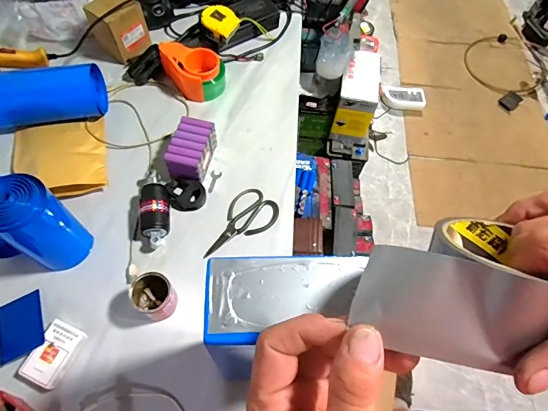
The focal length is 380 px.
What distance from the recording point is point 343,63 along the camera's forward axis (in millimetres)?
1305

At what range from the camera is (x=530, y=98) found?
6.276ft

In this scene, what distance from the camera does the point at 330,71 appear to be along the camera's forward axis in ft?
4.382

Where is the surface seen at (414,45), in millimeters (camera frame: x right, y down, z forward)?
(770, -876, 2075)

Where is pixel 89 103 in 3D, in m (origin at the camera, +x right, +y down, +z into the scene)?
(-0.378, -0.208, 0.777)

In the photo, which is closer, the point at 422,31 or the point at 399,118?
the point at 399,118

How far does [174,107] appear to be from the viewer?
84.6 cm

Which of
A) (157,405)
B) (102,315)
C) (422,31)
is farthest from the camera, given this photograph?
(422,31)

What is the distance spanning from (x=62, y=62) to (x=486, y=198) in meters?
1.633

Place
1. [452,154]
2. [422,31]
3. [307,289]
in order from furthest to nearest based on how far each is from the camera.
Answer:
[422,31] > [452,154] > [307,289]

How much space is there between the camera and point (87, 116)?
2.595 ft

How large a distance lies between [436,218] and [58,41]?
1.446 m

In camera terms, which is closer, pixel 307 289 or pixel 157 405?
pixel 307 289

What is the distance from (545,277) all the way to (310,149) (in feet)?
4.695

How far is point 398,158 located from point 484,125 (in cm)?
49.3

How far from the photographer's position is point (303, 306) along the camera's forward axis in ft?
0.987

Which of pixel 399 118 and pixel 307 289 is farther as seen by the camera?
pixel 399 118

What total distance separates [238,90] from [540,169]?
1.548 metres

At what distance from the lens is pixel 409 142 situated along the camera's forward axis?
1.788m

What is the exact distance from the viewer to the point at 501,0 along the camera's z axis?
228.4 centimetres

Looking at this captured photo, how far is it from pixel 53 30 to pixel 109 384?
79.5cm

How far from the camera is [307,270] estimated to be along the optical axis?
316 millimetres

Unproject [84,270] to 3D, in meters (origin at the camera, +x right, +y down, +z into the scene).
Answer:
(-0.334, 0.114, 0.669)
